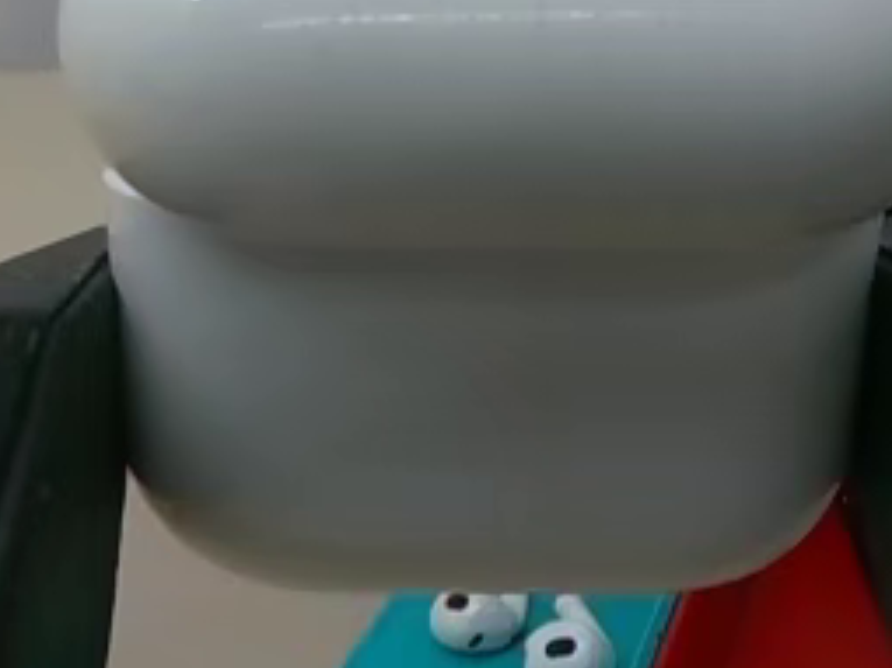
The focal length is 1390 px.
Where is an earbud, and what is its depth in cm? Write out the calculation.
Position in the image: (473, 624)
Edge pixels: (432, 622), (522, 622)
Span in the image = 522 - 432 = 90 px
True span ~ 1.8 cm
Distance = focal length * true span / span in the image = 1390 * 1.8 / 90 = 27.8 cm
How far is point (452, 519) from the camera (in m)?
0.09
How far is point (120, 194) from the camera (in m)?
0.09
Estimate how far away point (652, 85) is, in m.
0.07
